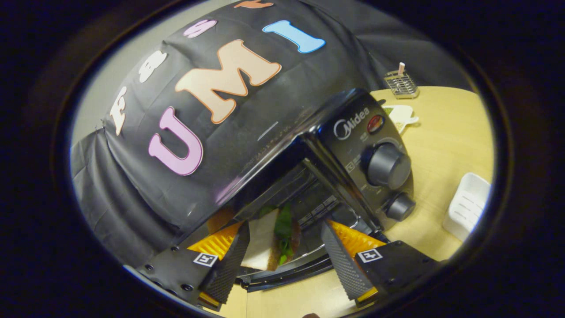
In the real scene, the open toaster oven @ <335, 176> and the surface at <380, 133> are separated by 49 millimetres, point to point.
When the surface at <180, 185> and the open toaster oven @ <335, 176> are compared by camera distance, the farther is the surface at <180, 185>.
The real-world distance between the surface at <213, 151> and the surface at <312, 134> is approximately 557 millimetres.
The surface at <260, 119> and the surface at <180, 185> are 519 millimetres apart.
The estimated depth of the surface at <213, 151> from the camera is 540 millimetres.
From the look of it, the surface at <393, 89> is 317 millimetres from the camera.
Measured from the camera, the surface at <380, 133> is 85 millimetres away.
